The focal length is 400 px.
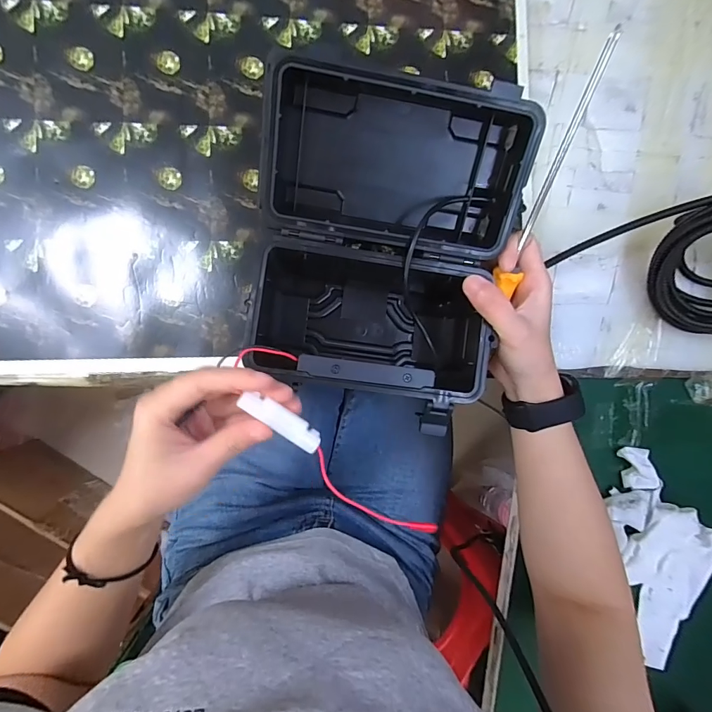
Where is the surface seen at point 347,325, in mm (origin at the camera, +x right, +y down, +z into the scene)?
(-7, -28, 361)

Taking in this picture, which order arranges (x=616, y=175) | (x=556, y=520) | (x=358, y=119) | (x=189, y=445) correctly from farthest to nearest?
(x=616, y=175)
(x=556, y=520)
(x=358, y=119)
(x=189, y=445)

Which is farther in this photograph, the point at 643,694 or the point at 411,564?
the point at 411,564

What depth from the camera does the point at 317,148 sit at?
29.3cm

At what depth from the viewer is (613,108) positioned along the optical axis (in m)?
0.404

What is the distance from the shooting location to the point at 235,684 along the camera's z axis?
0.723ft

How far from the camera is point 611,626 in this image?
12.47 inches

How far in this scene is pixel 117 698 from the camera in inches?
8.34

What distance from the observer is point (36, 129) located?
1.126ft

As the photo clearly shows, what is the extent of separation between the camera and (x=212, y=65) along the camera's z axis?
1.179ft

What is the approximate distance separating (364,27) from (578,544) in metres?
0.503

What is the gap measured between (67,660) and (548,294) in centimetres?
44.4

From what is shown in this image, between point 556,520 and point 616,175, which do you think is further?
point 616,175

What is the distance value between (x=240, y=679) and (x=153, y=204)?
1.174 ft

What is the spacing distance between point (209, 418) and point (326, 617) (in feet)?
0.539

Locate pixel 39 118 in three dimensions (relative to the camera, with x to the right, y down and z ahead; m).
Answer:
(-0.271, -0.203, 0.343)

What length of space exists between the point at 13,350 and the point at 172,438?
20.6cm

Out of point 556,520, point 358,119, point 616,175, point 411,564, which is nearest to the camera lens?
point 358,119

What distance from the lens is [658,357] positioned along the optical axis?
399 mm

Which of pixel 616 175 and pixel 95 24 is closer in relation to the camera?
pixel 95 24

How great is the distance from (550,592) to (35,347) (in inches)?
19.17

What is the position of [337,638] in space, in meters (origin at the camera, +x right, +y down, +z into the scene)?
(-0.012, 0.188, 0.267)

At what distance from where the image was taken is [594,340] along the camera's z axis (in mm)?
393
